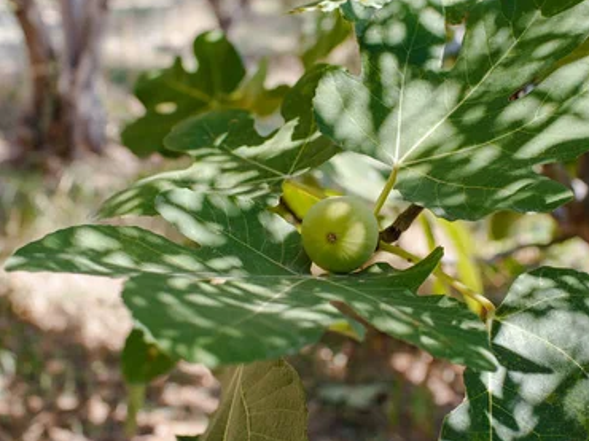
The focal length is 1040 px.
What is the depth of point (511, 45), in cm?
47.5
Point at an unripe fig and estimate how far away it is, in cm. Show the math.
Position in the image: (339, 233)
Edge pixels: (309, 255), (371, 212)
Size in pixels = √((371 − 309)² + (255 − 212)²) = 75 px
True size ≈ 3.3 cm
Depth = focal length × true size / size in pixels = 1040 × 3.3 / 75 = 45.8 cm
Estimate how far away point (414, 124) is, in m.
0.474
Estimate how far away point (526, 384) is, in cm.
45.3
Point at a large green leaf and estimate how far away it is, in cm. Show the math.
Position in the image: (252, 285)
Edge pixels: (23, 247), (486, 333)
Size in pixels = √((486 − 23)² + (333 − 247)²) = 471 px
True size ≈ 18.0 cm
Depth = focal length × true size / size in pixels = 1040 × 18.0 / 471 = 39.7 cm
